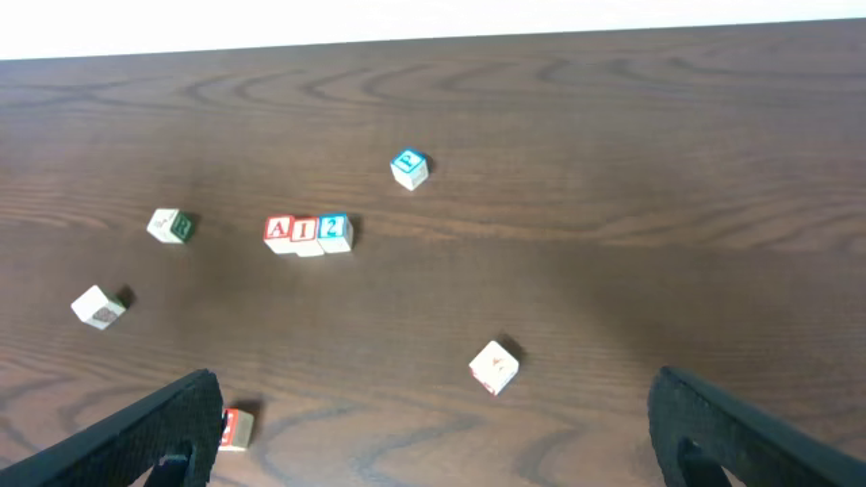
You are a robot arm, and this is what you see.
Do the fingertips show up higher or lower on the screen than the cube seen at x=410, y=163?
In the picture, the fingertips appear lower than the cube seen at x=410, y=163.
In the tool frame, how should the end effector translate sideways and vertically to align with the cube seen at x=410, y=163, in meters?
Move 0.023 meters to the left and 0.054 meters down.
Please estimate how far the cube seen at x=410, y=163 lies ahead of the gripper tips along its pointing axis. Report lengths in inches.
16.3 inches ahead.
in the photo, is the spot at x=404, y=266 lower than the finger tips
No.
